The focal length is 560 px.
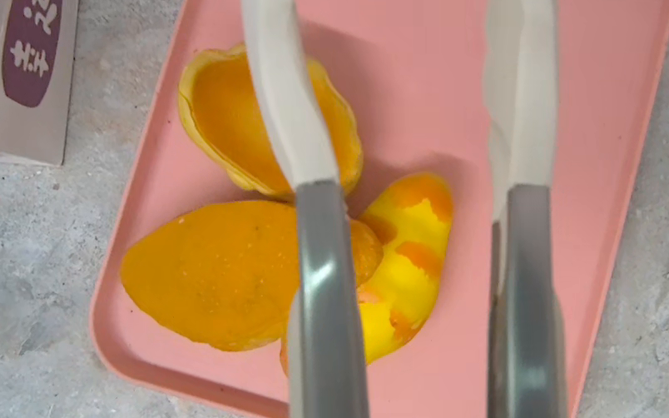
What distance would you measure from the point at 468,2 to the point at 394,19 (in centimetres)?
4.5

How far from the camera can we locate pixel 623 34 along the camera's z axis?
0.309m

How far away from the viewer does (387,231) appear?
284mm

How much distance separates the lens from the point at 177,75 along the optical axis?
34.1cm

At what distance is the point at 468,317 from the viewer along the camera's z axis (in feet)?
1.016

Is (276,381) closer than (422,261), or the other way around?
(422,261)

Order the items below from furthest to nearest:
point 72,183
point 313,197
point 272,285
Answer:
point 72,183 → point 272,285 → point 313,197

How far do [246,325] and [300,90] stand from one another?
7.65 inches

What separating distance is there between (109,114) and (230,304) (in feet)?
0.468

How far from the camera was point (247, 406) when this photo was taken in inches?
12.43

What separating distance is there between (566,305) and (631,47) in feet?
0.486

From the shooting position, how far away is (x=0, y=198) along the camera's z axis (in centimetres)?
35.4

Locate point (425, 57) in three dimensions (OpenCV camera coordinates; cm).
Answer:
(5.5, -8.1, 32.4)

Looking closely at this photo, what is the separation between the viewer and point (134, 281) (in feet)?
0.997

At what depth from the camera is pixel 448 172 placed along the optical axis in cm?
31.7

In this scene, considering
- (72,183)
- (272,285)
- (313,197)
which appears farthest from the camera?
(72,183)

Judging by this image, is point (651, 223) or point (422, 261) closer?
point (422, 261)

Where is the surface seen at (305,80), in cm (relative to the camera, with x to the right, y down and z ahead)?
(-0.4, -1.8, 8.9)

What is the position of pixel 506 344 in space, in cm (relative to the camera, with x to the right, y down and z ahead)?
(2.3, 1.7, 7.2)

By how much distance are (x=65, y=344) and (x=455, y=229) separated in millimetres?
223

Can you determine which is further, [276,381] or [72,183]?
[72,183]

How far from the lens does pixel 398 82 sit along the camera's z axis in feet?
1.066

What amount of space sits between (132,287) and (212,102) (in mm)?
96
